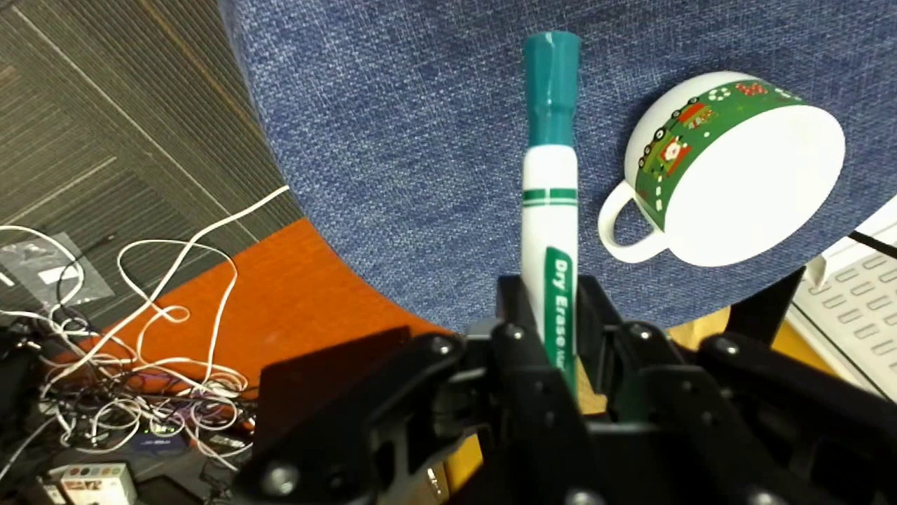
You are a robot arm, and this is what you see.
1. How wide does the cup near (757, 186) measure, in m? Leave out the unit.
0.135
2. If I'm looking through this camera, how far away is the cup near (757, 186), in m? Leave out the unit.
0.339
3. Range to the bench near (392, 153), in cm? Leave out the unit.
35.7
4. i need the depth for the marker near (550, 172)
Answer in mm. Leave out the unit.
159
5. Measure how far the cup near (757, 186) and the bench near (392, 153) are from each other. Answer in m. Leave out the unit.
0.245
